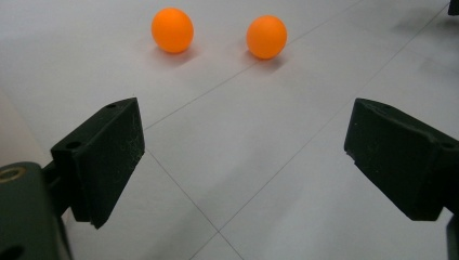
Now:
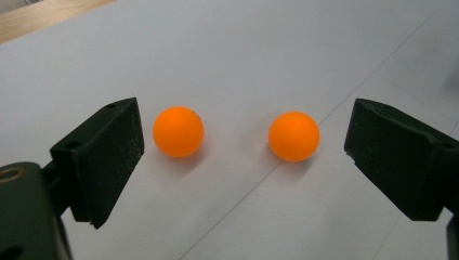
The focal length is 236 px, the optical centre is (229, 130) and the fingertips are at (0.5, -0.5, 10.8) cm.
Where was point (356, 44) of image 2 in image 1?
out of view
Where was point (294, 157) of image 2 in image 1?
[268, 54]
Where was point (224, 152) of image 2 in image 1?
[211, 54]
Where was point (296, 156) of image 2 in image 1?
[269, 53]
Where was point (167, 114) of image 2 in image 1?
[164, 13]
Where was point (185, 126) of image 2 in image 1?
[179, 25]
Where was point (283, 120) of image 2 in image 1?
[258, 22]
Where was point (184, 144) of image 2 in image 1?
[178, 39]
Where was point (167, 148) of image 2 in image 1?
[164, 43]
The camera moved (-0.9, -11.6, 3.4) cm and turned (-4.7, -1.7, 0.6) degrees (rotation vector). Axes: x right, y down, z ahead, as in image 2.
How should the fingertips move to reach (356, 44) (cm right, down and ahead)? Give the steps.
Match in image 1: out of view, so can't triangulate
Depth ~ 28.8 cm
Right of the camera ~ 15.7 cm
Down from the camera ~ -10.5 cm
From the fingertips = (right, down, depth) - fingertips = (15.7, -10.5, 28.8) - (0.5, -0.5, 10.8) = (15.2, -10.0, 18.0) cm
Would closing now pinch that exact spot? no
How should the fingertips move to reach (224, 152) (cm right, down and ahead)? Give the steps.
Match in image 1: (211, 54)
Lens distortion: small
Corrected for the turn = (211, 54) rotated by (4.7, 1.7, -0.6) degrees = (217, 32)
Parallax in y = 32 - 152 = -120 px
Pixels from centre = 32 - 130 = -98 px
Depth = (focal length * move down - pixels from centre * move ahead) / parallax = (236 * (-11.6) - (-98) * 3.4) / (-120) = (-2737.6 - (-333.2)) / (-120) = -2404.4 / (-120) = 20.0 cm
Right of the camera = (x - centre x) * depth / focal length = (224 - 229) * 20.0 / 236 = -0.4 cm
Down from the camera = (y - centre y) * depth / focal length = (152 - 130) * 20.0 / 236 = 1.9 cm
From the fingertips = (right, down, depth) - fingertips = (-0.4, 1.9, 20.0) - (0.5, -0.5, 10.8) = (-0.9, 2.4, 9.2) cm
Would closing now pinch that exact spot? no
